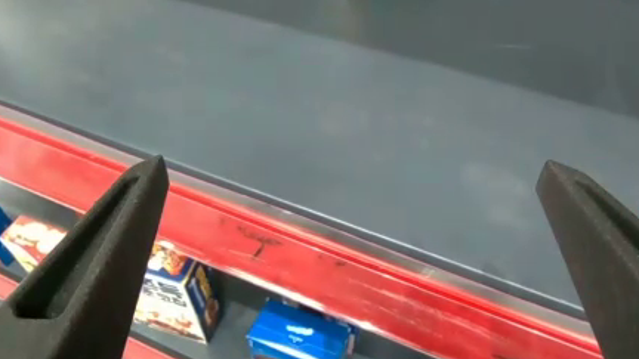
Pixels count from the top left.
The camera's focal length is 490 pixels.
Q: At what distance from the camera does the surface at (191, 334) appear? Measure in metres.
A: about 0.575m
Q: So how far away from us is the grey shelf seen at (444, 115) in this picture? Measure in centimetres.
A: about 28.8cm
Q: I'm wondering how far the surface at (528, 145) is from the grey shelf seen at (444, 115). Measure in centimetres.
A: about 5.0cm
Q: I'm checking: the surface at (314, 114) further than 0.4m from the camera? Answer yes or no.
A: no
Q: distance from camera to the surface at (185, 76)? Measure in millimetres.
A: about 298mm
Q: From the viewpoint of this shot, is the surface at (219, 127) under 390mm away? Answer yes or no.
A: yes
